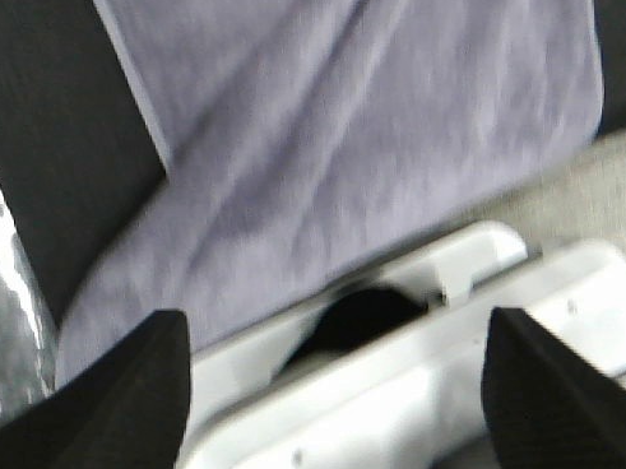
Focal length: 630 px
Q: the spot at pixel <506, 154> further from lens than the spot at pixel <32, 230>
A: Yes.
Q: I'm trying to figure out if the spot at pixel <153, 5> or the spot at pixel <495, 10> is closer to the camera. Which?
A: The spot at pixel <153, 5> is closest.
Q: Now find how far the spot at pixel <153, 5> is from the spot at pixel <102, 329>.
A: The distance is about 15.2 cm.
